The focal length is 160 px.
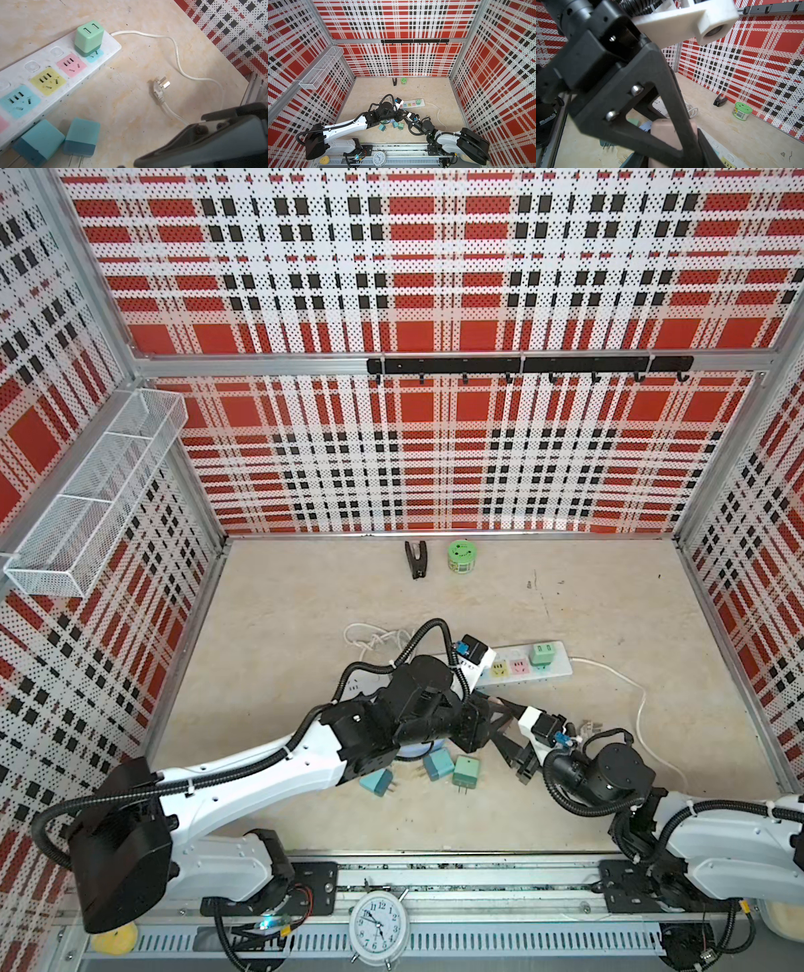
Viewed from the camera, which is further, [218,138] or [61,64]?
[61,64]

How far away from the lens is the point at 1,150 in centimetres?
21.9

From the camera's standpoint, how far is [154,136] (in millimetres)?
304

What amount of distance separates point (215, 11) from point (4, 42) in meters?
0.58

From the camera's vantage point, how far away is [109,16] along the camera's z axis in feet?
1.32

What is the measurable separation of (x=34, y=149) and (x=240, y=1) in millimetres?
612

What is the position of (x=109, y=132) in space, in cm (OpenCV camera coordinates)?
(-3.9, 7.7, 28.3)

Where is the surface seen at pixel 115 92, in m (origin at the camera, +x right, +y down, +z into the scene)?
(-0.032, 0.015, 0.320)

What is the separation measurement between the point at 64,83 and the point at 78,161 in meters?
0.11

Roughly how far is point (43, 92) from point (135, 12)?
30.6cm

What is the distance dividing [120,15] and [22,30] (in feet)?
0.68

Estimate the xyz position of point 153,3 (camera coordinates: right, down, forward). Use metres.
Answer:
(0.065, -0.236, 0.493)

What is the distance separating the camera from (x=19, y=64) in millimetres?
257

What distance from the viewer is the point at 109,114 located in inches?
11.66

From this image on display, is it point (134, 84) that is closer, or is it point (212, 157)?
point (212, 157)

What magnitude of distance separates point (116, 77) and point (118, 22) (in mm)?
148

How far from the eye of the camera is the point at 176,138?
0.12 metres

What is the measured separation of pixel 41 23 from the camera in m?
0.33

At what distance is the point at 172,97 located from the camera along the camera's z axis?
35.9 centimetres

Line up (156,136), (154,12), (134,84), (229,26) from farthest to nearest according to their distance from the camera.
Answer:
(229,26), (154,12), (134,84), (156,136)

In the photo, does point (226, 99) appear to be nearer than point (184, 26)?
Yes

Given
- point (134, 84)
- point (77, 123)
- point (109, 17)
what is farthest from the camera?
point (109, 17)

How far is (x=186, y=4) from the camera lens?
0.59 metres
